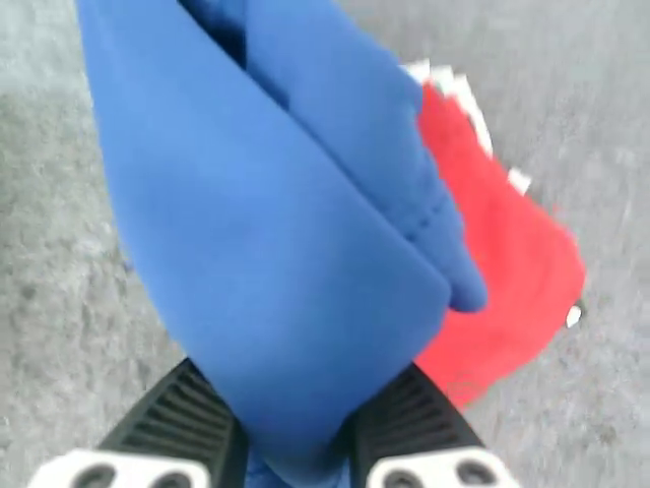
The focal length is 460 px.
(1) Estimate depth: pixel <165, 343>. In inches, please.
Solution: Around 11.8 inches.
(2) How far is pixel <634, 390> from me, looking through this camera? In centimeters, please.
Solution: Somewhere near 31.9 centimeters.
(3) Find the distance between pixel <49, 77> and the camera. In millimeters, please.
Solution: 306 millimeters, roughly.
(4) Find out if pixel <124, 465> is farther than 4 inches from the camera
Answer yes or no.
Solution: no
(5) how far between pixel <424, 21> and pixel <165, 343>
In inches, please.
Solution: Approximately 11.1 inches.
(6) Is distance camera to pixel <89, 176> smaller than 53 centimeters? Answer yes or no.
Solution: yes
